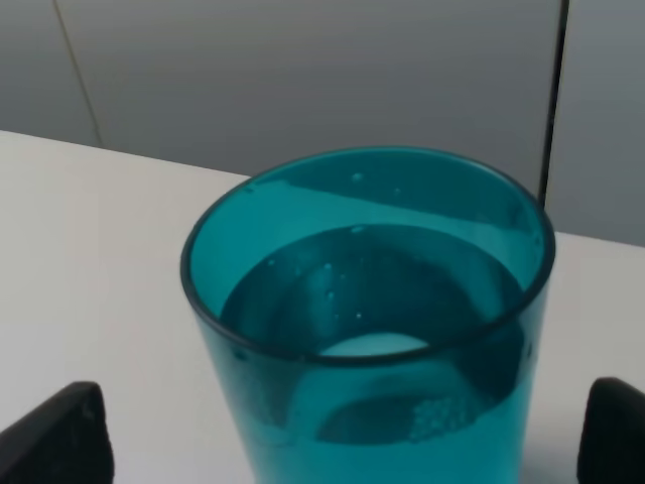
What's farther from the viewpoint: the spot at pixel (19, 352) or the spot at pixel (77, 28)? the spot at pixel (77, 28)
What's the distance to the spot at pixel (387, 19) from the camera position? 38.4 cm
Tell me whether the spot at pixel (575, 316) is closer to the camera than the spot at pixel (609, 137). yes
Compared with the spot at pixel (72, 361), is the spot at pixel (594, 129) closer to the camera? no
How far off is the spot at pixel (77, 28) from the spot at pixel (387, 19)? 25.4 cm
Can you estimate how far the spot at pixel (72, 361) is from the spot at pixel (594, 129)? 31.0 cm
